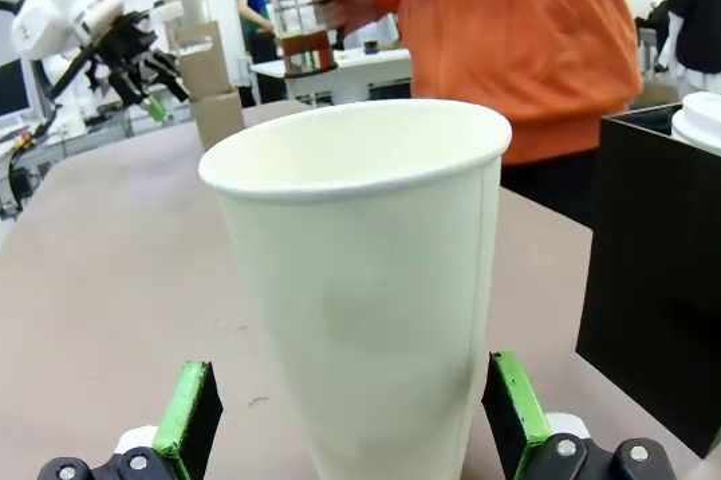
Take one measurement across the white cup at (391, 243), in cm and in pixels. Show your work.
Actual size ≈ 12.7 cm
Edges: (338, 106), (467, 436)
Size in pixels = √((467 - 338)² + (436 - 106)²) = 354 px
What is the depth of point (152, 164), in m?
0.823
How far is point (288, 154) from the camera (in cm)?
16.7
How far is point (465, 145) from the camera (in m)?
0.148
